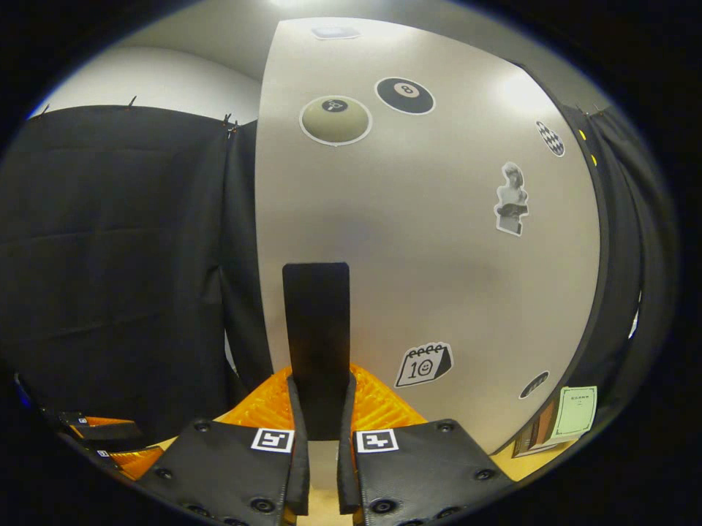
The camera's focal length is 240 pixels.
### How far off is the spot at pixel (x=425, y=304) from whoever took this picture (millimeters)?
The camera is 136mm from the spot at pixel (x=425, y=304).

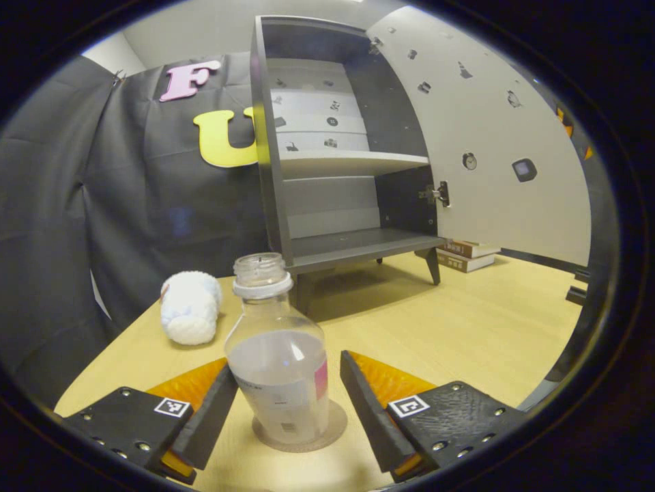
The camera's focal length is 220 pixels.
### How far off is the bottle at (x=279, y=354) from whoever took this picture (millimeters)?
The camera is 106mm from the bottle at (x=279, y=354).

